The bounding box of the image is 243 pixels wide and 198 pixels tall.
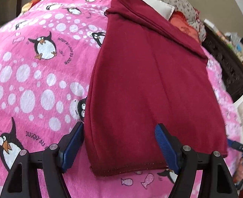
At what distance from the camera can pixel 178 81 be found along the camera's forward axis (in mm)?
217

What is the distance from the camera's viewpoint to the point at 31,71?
101mm

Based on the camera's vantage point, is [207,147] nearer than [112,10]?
Yes

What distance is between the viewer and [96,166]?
0.295 ft

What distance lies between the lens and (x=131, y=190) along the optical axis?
0.315 ft

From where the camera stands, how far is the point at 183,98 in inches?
7.77

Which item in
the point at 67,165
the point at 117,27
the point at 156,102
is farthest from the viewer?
the point at 117,27

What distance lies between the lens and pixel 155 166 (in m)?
0.11

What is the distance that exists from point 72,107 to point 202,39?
4.703 feet

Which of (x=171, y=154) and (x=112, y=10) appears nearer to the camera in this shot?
(x=171, y=154)

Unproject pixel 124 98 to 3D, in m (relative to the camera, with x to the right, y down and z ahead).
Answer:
(0.004, -0.001, 0.147)

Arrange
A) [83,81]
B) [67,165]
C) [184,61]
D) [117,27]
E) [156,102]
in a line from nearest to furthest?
[67,165], [83,81], [156,102], [117,27], [184,61]

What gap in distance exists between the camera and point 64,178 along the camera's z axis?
7.7 cm

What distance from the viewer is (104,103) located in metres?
0.13

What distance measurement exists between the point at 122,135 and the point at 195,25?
1324 mm

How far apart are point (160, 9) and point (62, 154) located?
3.276 feet

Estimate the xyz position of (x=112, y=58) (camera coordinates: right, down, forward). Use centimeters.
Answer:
(-1.3, -6.2, 16.9)

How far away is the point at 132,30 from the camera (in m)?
0.23

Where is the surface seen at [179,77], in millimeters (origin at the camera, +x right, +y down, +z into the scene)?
(126, -47, 225)

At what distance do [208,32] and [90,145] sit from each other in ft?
5.61

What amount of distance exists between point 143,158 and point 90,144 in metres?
0.06

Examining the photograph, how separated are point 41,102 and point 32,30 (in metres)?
0.13

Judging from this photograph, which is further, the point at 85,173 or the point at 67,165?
the point at 85,173
